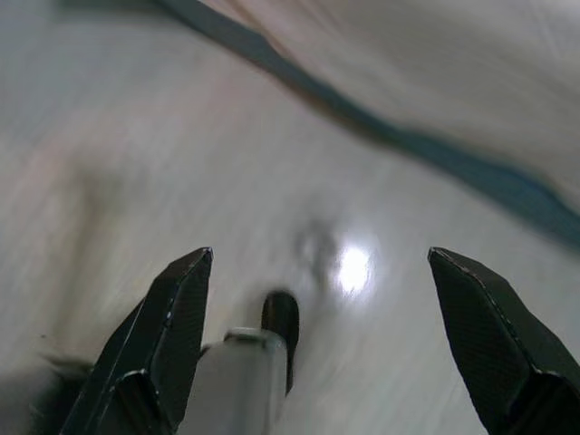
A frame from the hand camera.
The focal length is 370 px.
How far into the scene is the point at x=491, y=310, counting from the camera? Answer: Seen from the camera, the point at x=491, y=310 lies at a depth of 8 centimetres.
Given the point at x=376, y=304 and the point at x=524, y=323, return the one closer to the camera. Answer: The point at x=376, y=304 and the point at x=524, y=323 differ in depth, and the closer of them is the point at x=524, y=323.
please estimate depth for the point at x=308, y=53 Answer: The point at x=308, y=53 appears at a camera distance of 54 centimetres.
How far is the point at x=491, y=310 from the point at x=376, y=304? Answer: The vector from the point at x=491, y=310 to the point at x=376, y=304 has a length of 60 centimetres.
